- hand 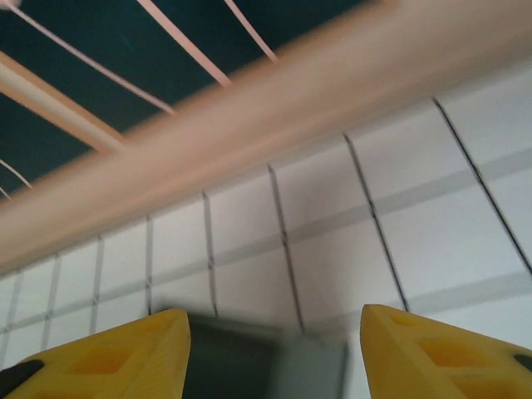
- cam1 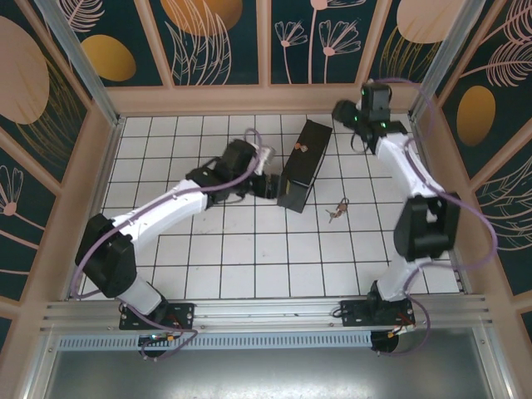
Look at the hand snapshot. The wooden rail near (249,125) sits 39.8cm from the camera.
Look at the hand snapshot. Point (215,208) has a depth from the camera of 43.0cm.
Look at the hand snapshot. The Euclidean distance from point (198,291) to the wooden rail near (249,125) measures 20.9cm.
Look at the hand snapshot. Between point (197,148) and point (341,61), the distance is 20.2cm.
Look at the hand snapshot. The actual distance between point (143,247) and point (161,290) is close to 7.7cm.
